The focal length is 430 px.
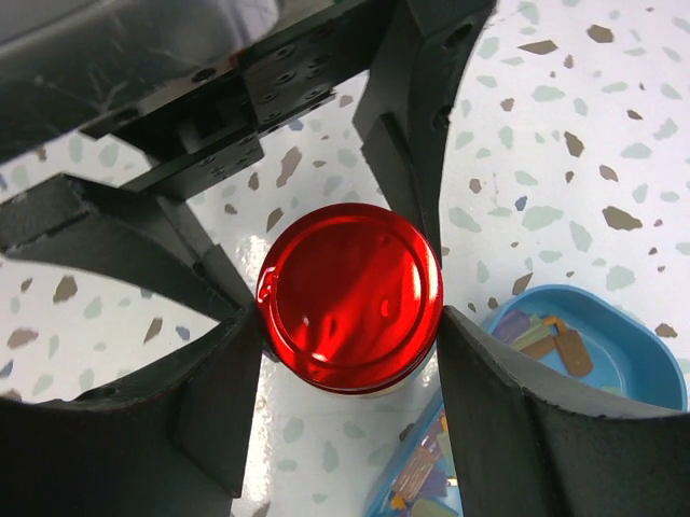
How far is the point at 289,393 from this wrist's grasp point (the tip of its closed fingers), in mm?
132

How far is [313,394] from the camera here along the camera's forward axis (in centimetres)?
25.9

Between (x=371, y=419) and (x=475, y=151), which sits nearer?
(x=371, y=419)

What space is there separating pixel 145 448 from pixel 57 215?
53 millimetres

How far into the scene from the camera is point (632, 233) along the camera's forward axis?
0.884 feet

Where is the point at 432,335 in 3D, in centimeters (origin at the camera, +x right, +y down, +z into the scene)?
(2.5, 2.2, 13.4)

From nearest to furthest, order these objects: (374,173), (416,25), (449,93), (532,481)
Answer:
(532,481)
(416,25)
(449,93)
(374,173)

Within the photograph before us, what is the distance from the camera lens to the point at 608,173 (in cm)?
27.9

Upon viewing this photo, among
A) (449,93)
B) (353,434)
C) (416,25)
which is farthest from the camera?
(353,434)

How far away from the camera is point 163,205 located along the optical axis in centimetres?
14.2

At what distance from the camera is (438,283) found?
0.447ft

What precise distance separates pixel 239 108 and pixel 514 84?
235mm

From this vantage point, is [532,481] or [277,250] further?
[277,250]

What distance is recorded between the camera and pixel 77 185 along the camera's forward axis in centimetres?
8.9

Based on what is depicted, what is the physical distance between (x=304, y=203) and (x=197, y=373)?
0.686 feet

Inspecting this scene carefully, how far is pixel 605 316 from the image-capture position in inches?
8.92

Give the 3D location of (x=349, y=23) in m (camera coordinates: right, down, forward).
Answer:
(-0.001, -0.056, 0.097)

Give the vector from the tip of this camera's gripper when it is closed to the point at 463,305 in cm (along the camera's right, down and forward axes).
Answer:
(7.0, 0.7, 11.6)

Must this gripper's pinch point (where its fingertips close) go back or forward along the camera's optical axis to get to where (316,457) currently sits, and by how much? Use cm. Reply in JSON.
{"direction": "forward", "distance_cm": 10.1}

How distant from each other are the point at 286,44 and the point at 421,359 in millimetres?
95

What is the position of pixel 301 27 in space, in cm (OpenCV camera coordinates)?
(-1.1, -5.1, 8.9)

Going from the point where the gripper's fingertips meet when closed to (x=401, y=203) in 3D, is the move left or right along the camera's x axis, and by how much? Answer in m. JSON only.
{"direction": "right", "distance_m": 0.021}

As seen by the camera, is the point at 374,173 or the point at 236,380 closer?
the point at 236,380

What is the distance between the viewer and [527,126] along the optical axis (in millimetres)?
290

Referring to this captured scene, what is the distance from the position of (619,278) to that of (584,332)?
45 mm

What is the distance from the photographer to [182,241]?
0.138m

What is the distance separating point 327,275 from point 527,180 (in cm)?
19.8
